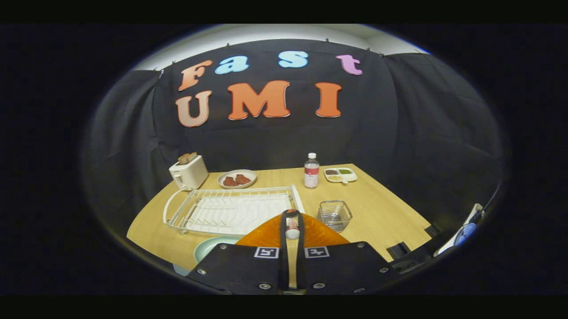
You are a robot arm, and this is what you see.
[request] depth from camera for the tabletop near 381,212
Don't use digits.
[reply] Forty-two centimetres.
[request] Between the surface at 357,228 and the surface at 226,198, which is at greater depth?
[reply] The surface at 226,198.
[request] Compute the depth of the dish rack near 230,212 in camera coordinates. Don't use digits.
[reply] Forty-five centimetres.
